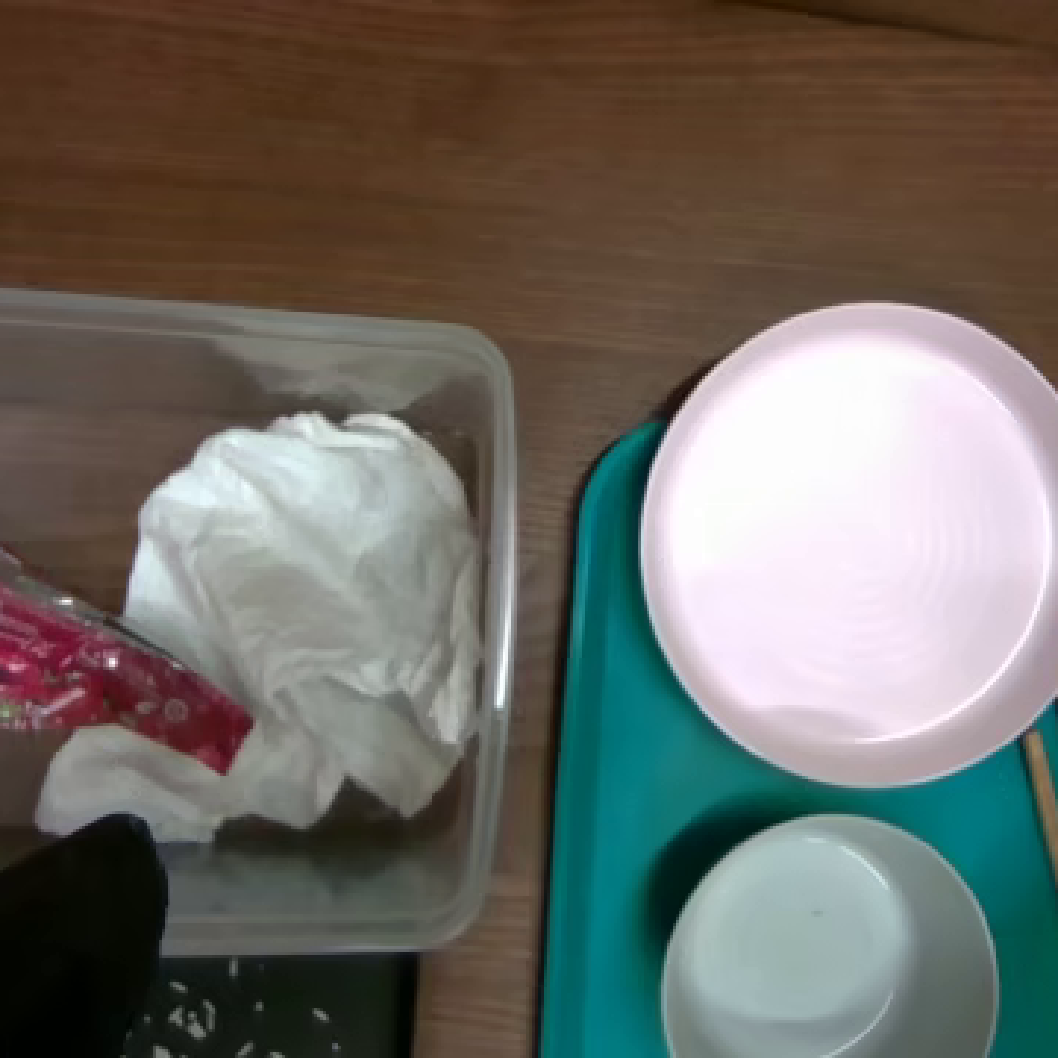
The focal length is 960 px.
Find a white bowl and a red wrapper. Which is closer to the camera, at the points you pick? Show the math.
White bowl: pixel (833, 959), depth ~ 37.2 cm
Red wrapper: pixel (4, 656), depth ~ 32.6 cm
Depths: 32.6 < 37.2
Closer: red wrapper
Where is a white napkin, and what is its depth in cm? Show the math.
Location: (304, 574)
Edge pixels: (257, 433), (257, 812)
Size in the image = 812 - 433 = 379 px
Real size ~ 13.8 cm
Distance from the camera = focal length * real size / size in the image = 960 * 13.8 / 379 = 35.0 cm
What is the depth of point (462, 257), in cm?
39.6
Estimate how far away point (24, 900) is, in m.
0.074
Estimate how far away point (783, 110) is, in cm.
42.5
